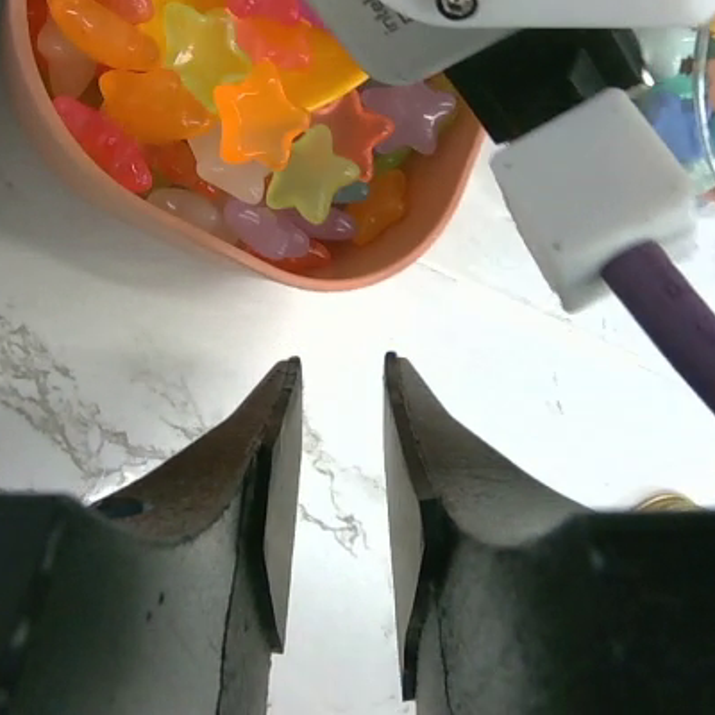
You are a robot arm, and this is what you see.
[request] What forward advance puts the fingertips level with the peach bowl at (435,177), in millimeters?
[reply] 46 mm
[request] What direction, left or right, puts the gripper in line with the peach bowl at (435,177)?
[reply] Right
